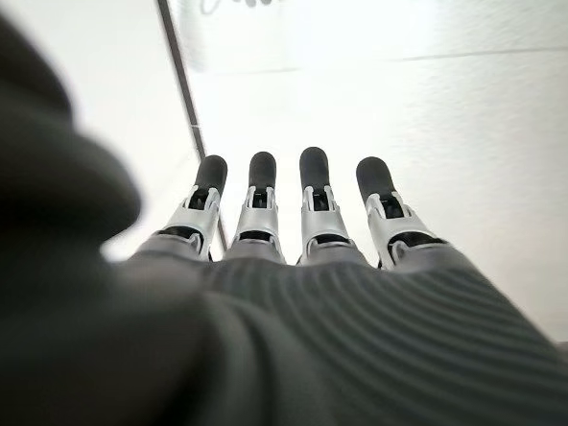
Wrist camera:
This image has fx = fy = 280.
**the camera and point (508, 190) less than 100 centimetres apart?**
Yes.

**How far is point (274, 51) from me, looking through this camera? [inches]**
16.1 inches.

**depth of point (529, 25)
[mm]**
369 millimetres.

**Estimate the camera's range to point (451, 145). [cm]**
46.9 centimetres.

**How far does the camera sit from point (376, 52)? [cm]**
40.5 centimetres.

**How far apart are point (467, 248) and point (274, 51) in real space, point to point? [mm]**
491 millimetres.

